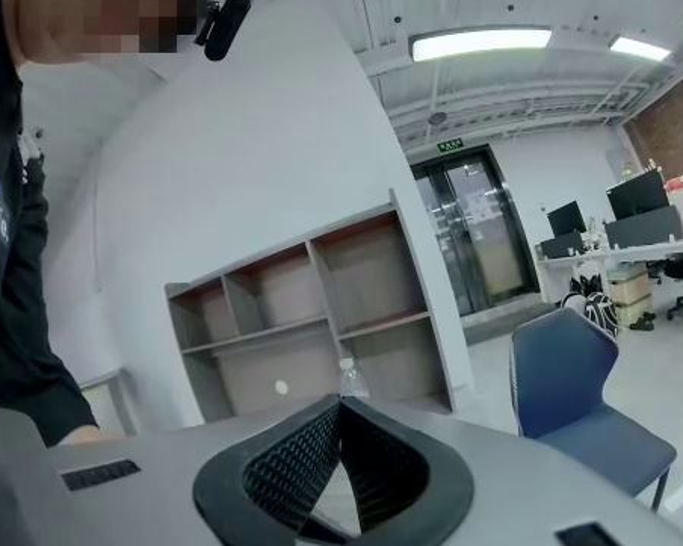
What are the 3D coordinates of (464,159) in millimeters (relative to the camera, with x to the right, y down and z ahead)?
(1904, -1775, 3090)

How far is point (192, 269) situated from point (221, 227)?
234 mm

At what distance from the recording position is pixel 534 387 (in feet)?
1.774

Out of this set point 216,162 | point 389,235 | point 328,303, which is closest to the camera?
point 328,303

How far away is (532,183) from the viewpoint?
2.760m

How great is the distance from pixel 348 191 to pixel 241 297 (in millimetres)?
499

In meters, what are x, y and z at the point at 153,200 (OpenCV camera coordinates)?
(-0.977, -0.386, 0.962)

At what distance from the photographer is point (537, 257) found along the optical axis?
107.69 inches

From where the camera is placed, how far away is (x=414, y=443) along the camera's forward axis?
0.062 meters

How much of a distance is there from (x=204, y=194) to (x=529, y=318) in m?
3.713

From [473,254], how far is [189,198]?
11.237 ft

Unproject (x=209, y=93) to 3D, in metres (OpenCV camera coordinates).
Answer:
(-0.666, -0.916, 0.888)

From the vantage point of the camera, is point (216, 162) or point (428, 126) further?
point (428, 126)

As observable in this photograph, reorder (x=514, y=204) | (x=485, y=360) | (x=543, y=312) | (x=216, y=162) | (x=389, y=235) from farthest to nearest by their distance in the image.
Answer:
(x=514, y=204), (x=543, y=312), (x=485, y=360), (x=216, y=162), (x=389, y=235)

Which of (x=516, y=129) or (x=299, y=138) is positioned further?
(x=516, y=129)

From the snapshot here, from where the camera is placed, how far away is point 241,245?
2.655ft

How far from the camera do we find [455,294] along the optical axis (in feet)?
10.310

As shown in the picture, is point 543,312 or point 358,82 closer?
point 358,82

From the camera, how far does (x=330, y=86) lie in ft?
2.409

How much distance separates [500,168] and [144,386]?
15.283 feet

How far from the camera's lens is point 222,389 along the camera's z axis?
83.1cm

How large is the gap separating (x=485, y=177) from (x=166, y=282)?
397.4 cm

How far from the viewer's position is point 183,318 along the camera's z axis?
2.570 feet
